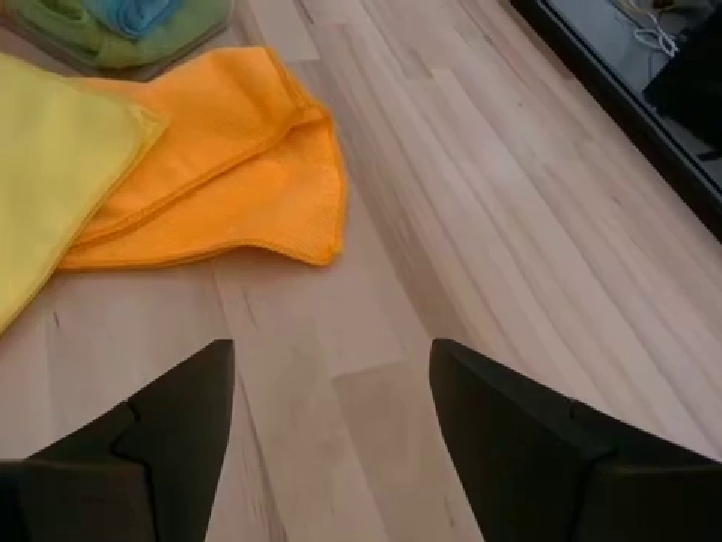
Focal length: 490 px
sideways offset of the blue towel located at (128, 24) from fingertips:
12.5 cm left
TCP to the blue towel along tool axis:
27.5 cm
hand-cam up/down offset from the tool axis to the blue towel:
9.8 cm up
